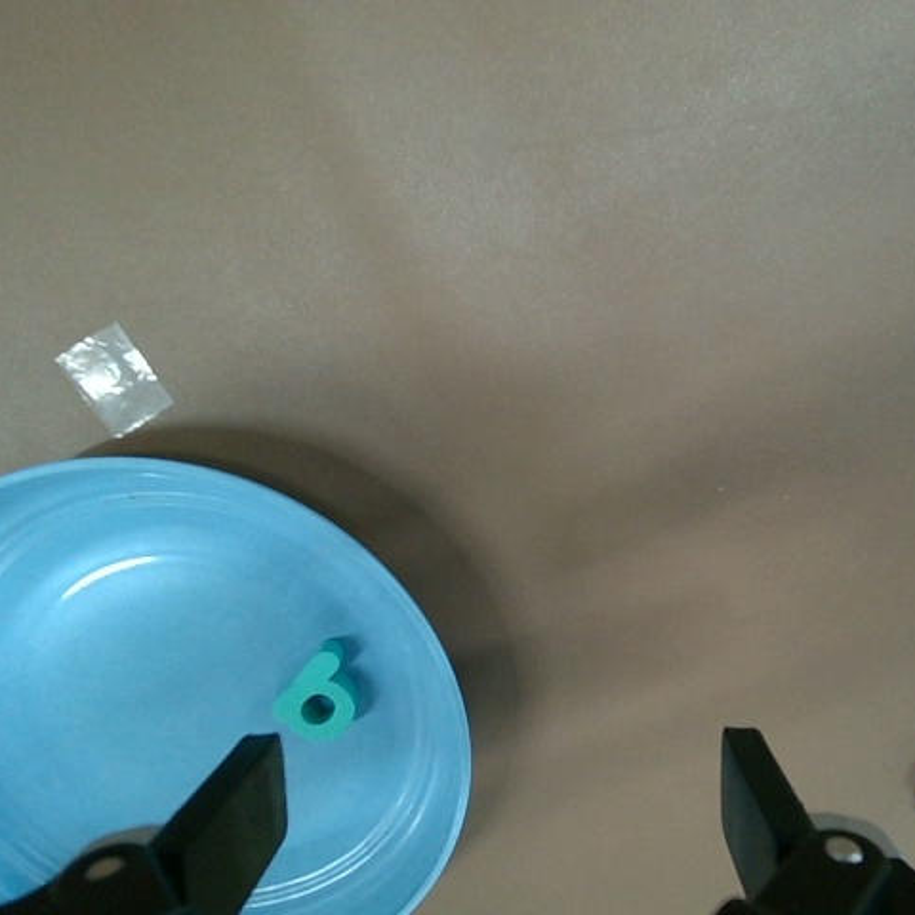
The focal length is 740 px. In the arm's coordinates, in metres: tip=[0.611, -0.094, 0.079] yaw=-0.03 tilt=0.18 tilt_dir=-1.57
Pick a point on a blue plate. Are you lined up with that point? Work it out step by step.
Blue plate: pixel (90, 628)
Spot straight below the gripper: (520, 581)
Offset right in the image ~ -0.145 m
Offset up in the image ~ -0.011 m
Image right, in the arm's axes = (cos(yaw), sin(yaw)) = (cos(-0.03), sin(-0.03)) = (1.000, -0.030)
Image up, in the arm's axes = (-sin(yaw), cos(yaw)) = (0.030, 1.000)
Move = offset right * image right + offset up * image up = -0.145 * (1.000, -0.030) + (-0.011) * (0.030, 1.000) = (-0.145, -0.007) m
Goal = tip + move = (0.611, -0.094) + (-0.145, -0.007) = (0.466, -0.101) m
Distance to move = sqrt((-0.145)**2 + (-0.007)**2) = 0.145 m
Lined up (within 0.02 m)? 0.145 >= 0.02, so no
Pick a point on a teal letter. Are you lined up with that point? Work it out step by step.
Teal letter: pixel (317, 696)
Spot straight below the gripper: (520, 581)
Offset right in the image ~ -0.071 m
Offset up in the image ~ -0.038 m
Image right, in the arm's axes = (cos(yaw), sin(yaw)) = (cos(-0.03), sin(-0.03)) = (1.000, -0.030)
Image up, in the arm's axes = (-sin(yaw), cos(yaw)) = (0.030, 1.000)
Move = offset right * image right + offset up * image up = -0.071 * (1.000, -0.030) + (-0.038) * (0.030, 1.000) = (-0.072, -0.036) m
Goal = tip + move = (0.611, -0.094) + (-0.072, -0.036) = (0.539, -0.130) m
Distance to move = sqrt((-0.072)**2 + (-0.036)**2) = 0.080 m
Lined up (within 0.02 m)? 0.080 >= 0.02, so no
